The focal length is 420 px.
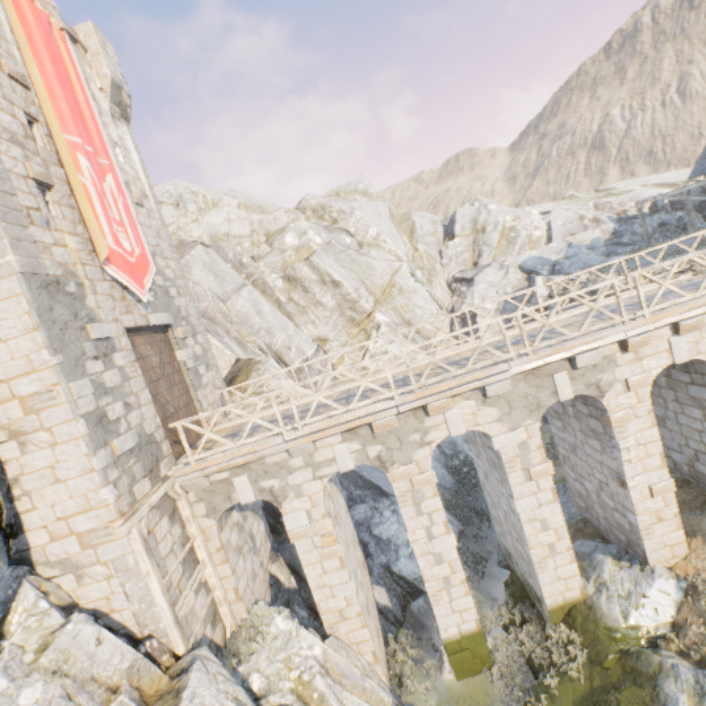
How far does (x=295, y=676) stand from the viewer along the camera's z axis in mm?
10198

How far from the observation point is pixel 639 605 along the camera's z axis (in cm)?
1070

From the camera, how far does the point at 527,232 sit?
103 ft

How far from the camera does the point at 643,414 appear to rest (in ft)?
36.9

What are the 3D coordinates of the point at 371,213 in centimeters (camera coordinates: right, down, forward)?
(137, -1074, 3218)

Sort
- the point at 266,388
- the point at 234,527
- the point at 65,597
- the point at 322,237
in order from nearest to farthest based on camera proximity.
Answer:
the point at 65,597 → the point at 234,527 → the point at 266,388 → the point at 322,237

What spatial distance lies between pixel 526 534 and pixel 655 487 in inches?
142

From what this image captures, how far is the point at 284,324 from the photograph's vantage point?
78.0 feet

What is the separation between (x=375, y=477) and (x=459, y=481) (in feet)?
17.5

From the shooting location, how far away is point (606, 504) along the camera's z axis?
42.8 ft

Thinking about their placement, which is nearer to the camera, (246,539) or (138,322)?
(138,322)

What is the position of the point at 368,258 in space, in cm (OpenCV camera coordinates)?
(105, -656, 2891)

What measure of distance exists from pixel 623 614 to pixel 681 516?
399 centimetres

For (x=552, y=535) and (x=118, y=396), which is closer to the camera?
(x=118, y=396)

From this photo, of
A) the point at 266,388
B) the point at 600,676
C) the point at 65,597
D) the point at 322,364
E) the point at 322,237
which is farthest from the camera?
the point at 322,237

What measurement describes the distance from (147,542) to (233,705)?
3.58 meters

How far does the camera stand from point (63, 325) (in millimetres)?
8726

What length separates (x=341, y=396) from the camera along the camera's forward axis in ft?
44.3

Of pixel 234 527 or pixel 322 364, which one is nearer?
pixel 234 527

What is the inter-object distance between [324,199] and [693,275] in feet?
81.7

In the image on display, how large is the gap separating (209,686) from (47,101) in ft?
44.9

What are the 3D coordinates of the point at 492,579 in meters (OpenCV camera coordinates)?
(4.92, 8.00, 15.12)

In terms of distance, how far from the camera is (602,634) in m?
10.8
